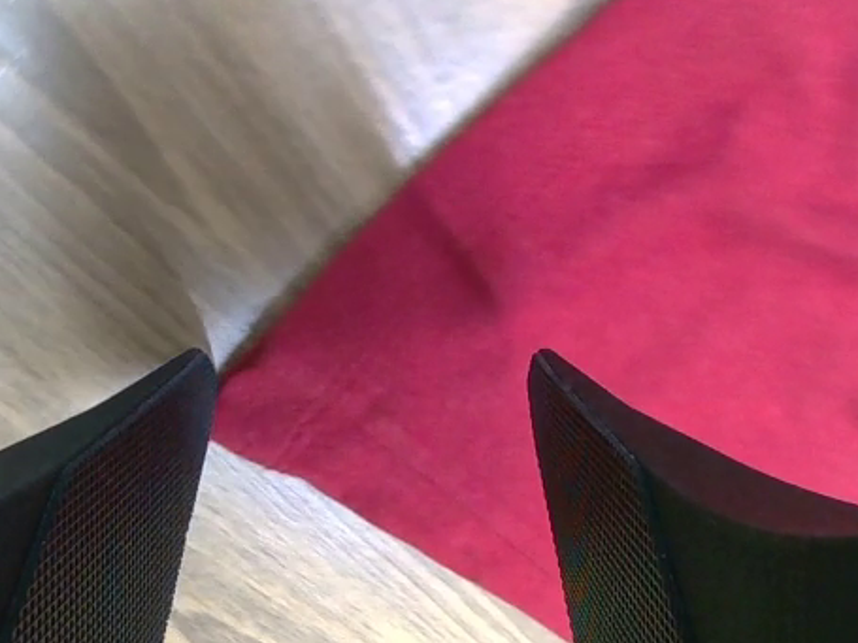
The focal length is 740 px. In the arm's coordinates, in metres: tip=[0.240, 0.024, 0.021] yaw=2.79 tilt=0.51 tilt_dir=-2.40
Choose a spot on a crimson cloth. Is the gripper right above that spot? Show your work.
Crimson cloth: at (728, 200)
Going straight down, the gripper lands at: (356, 345)
Gap right in the image ≈ 0.084 m
Gap up in the image ≈ 0.026 m
Image right, in the arm's axes = (cos(yaw), sin(yaw)) = (cos(2.79), sin(2.79)) = (-0.939, 0.344)
Image up, in the arm's axes = (-sin(yaw), cos(yaw)) = (-0.344, -0.939)
Move = gap right * image right + gap up * image up = 0.084 * (-0.939, 0.344) + 0.026 * (-0.344, -0.939) = (-0.088, 0.004) m
New position = tip + move = (0.240, 0.024) + (-0.088, 0.004) = (0.152, 0.028) m
Length of the move = sqrt((-0.088)^2 + 0.004^2) = 0.088 m
Lined up (within 0.02 m)? 0.088 >= 0.02, so no
